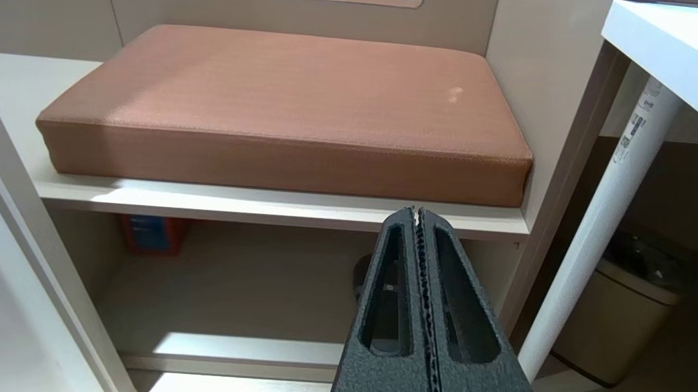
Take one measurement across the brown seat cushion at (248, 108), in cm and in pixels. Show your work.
True span ≈ 65.9 cm
Edges: (62, 94), (518, 129)
Span in the image = √((518 − 62)² + (129 − 94)²) = 457 px
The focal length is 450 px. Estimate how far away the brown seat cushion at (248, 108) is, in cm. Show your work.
Depth = focal length × true span / span in the image = 450 × 65.9 / 457 = 64.9 cm
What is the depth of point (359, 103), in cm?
68.1
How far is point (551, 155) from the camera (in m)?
0.562
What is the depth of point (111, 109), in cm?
60.5
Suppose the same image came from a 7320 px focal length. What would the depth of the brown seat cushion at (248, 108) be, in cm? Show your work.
Depth = focal length × true span / span in the image = 7320 × 65.9 / 457 = 1055.6 cm
